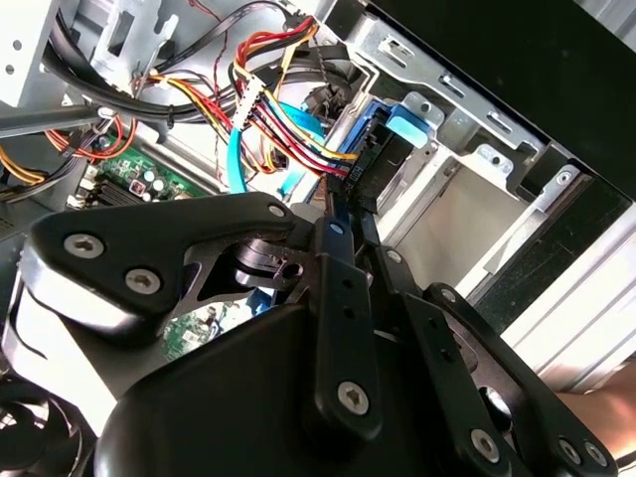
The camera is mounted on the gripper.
the spot at pixel <300, 351> range from camera - 7.8 centimeters.
the spot at pixel <87, 356> distance from viewpoint - 6.6 centimeters.
the spot at pixel <499, 339> camera depth - 11.1 centimeters.
the spot at pixel <600, 190> distance from lens - 14.4 centimeters.
the spot at pixel <509, 271> depth from viewpoint - 15.7 centimeters.
